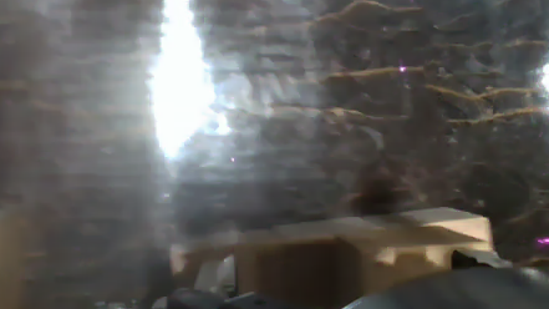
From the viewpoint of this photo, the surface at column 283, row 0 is 14.8 in away.
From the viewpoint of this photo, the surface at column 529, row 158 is 15.6 in away.
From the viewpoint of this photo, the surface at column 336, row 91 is 14.9 in away.
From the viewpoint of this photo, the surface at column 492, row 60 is 15.5 in away.
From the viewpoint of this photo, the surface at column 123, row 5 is 14.3 in away.
